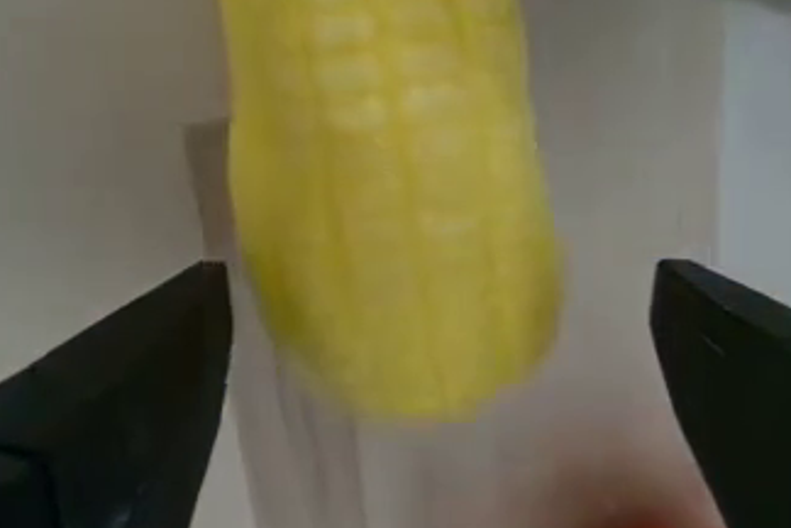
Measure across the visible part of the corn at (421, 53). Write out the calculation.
Physical size ≈ 3.3 cm
Opposite edges: (231, 81), (524, 39)
Size in the image = √((524 − 231)² + (81 − 39)²) = 296 px
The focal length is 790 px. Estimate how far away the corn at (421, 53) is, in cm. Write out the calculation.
Depth = focal length × physical size ÷ size in the image = 790 × 3.3 ÷ 296 = 8.8 cm
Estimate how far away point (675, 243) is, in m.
0.137
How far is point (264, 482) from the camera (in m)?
0.134
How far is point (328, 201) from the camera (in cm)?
8.6
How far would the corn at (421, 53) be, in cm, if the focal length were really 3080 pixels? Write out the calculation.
Depth = focal length × physical size ÷ size in the image = 3080 × 3.3 ÷ 296 = 34.3 cm
